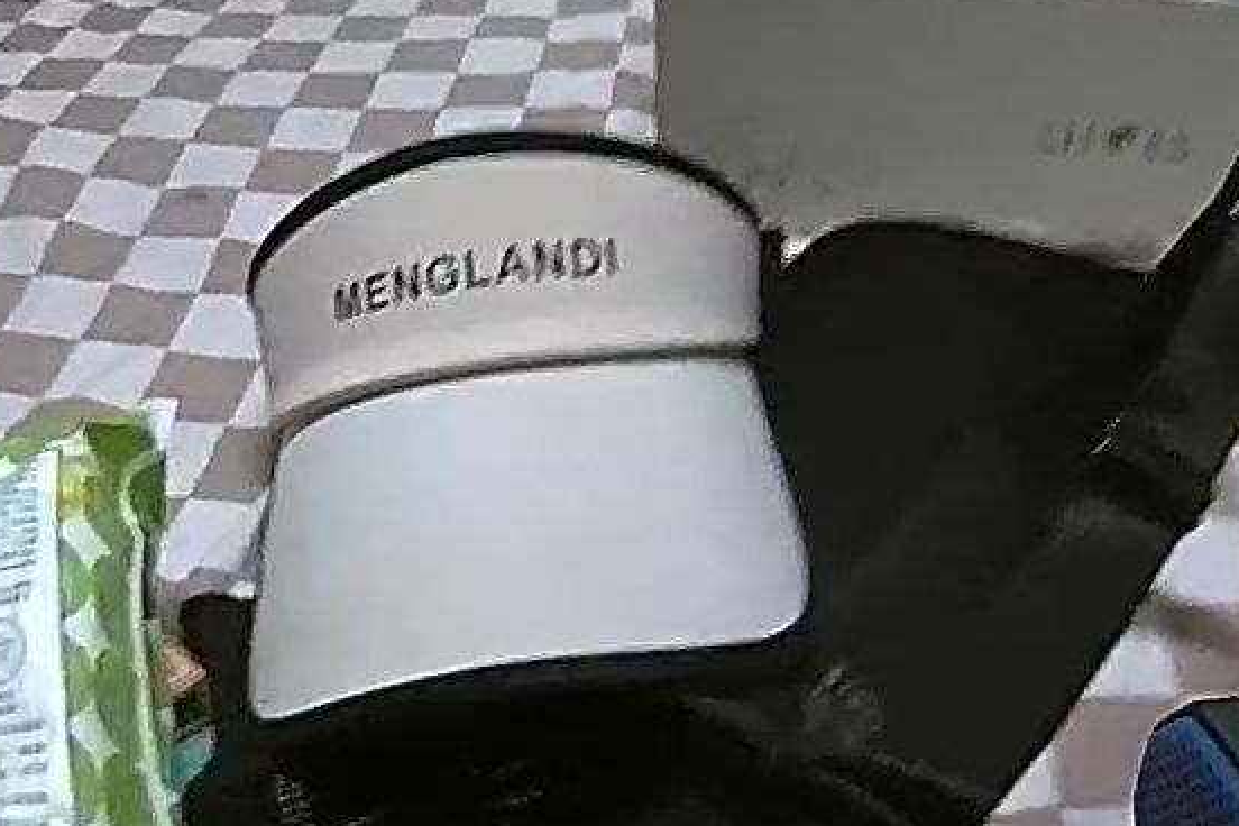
> In the camera image, which way does the gripper travel when it goes straight from the black strap seen at <1199, 429> over to the white visor seen at <526, 474>: right or left?
Options: left | right
left
> Which side edge of the image is the grey box seen at <997, 88> not close to, right or left?
Options: left | right
left
> After a horizontal mirror of the image, is the white visor seen at <526, 474> found to the left or right of the black strap seen at <1199, 429>?
Options: left | right
right
